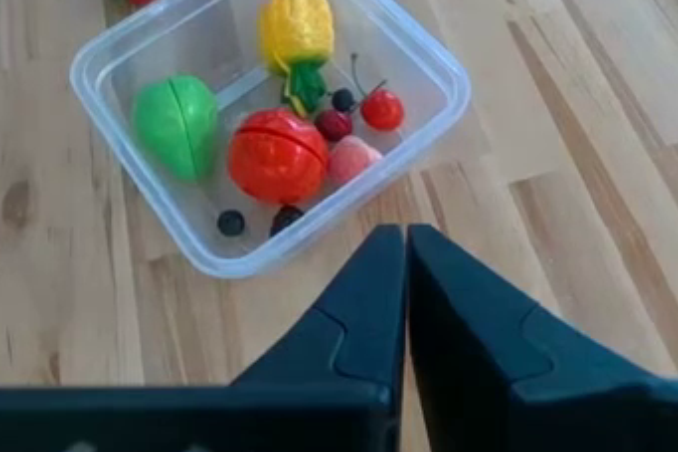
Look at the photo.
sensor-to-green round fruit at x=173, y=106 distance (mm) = 371
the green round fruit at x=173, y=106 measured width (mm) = 46
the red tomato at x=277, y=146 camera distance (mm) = 350
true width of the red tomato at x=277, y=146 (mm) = 53
